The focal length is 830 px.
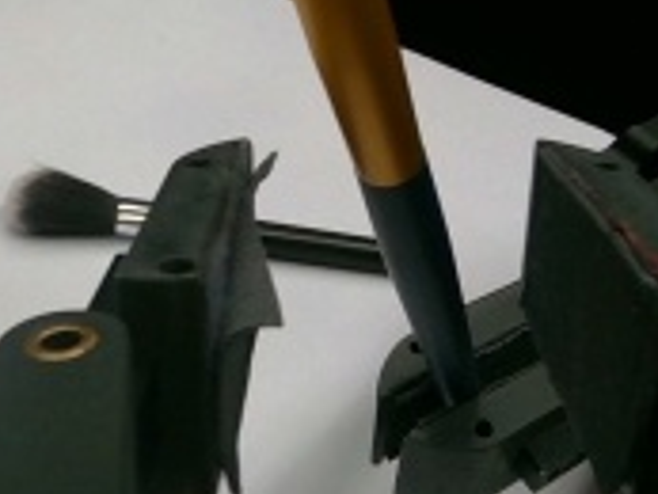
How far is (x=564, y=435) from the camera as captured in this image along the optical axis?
0.467 feet

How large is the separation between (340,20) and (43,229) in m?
0.227

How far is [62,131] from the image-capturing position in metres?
0.331

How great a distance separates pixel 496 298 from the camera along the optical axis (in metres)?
0.154

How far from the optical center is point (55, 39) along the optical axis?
39.5 cm

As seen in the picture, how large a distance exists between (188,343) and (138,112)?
30.0 cm

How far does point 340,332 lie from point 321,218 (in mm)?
67

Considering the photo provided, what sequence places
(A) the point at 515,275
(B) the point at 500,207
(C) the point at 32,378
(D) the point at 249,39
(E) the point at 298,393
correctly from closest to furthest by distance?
(C) the point at 32,378 < (E) the point at 298,393 < (A) the point at 515,275 < (B) the point at 500,207 < (D) the point at 249,39

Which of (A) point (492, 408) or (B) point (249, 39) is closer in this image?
(A) point (492, 408)

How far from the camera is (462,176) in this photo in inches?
15.41

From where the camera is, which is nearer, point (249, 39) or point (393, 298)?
point (393, 298)

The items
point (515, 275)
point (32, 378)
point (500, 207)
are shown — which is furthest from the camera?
point (500, 207)

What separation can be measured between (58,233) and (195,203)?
203 mm

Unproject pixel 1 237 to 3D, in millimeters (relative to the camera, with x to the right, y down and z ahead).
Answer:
(-107, -3, 268)

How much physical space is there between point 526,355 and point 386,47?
0.090 m

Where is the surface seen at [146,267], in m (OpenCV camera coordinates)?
(-0.017, 0.002, 0.075)

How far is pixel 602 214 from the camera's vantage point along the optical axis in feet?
0.284

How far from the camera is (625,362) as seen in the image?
80 mm

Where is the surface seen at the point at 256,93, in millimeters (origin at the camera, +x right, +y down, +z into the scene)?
(-36, -77, 407)

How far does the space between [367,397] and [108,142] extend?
0.155 m

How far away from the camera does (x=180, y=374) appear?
0.248 feet

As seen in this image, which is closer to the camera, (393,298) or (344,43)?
(344,43)

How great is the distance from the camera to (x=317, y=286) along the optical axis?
29.3cm
